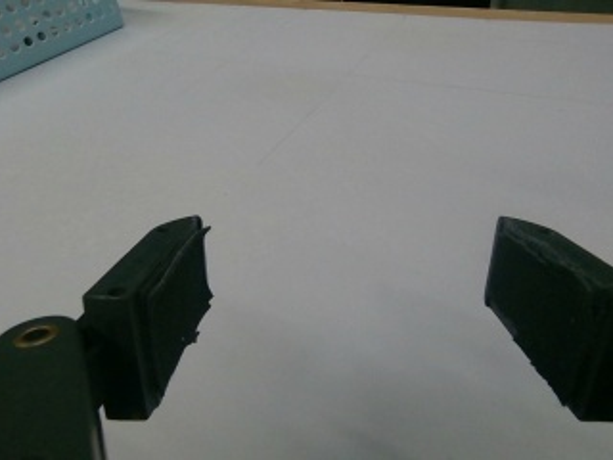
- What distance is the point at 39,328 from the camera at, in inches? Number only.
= 2.7
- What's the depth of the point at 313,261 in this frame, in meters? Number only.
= 0.187
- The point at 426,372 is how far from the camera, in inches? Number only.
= 5.6
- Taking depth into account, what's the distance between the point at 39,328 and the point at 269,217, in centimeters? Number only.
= 14.9
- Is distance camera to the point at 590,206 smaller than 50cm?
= Yes.
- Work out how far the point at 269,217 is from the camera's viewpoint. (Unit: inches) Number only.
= 8.4
